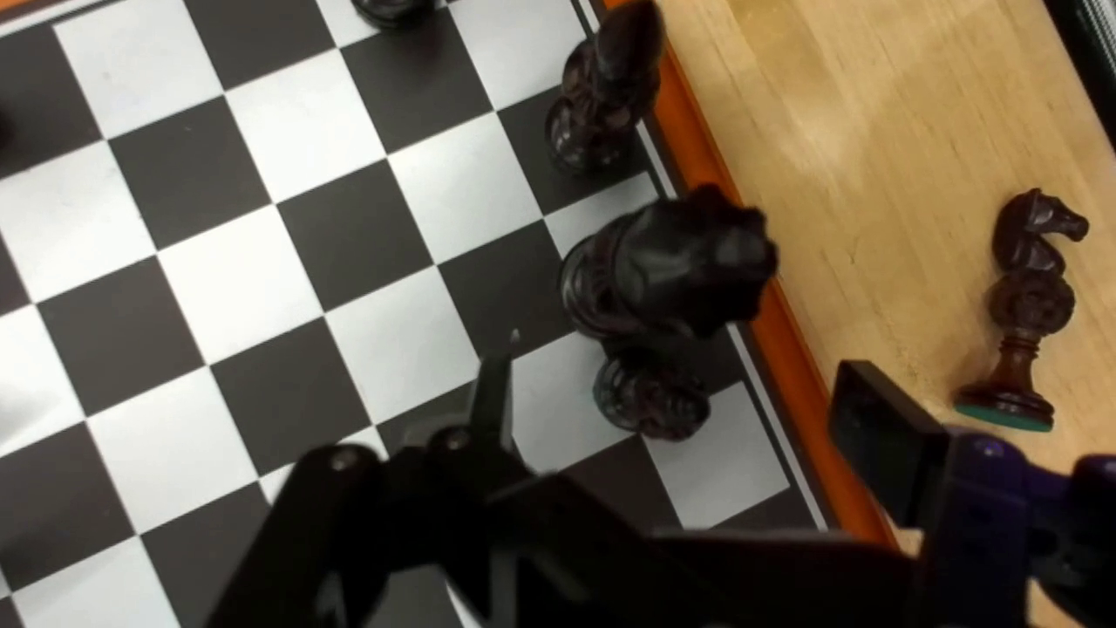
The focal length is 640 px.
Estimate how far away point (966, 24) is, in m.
0.257
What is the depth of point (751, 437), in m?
0.221
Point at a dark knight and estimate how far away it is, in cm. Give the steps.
Position in the image: (1032, 296)
Endpoints: (1000, 423), (1054, 196)
Size in pixels = sqrt((1054 - 1000)**2 + (423 - 196)**2) = 233 px
True size ~ 9.0 cm
Distance from the camera = focal length * true size / size in pixels = 640 * 9.0 / 233 = 24.7 cm
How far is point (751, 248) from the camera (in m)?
0.103
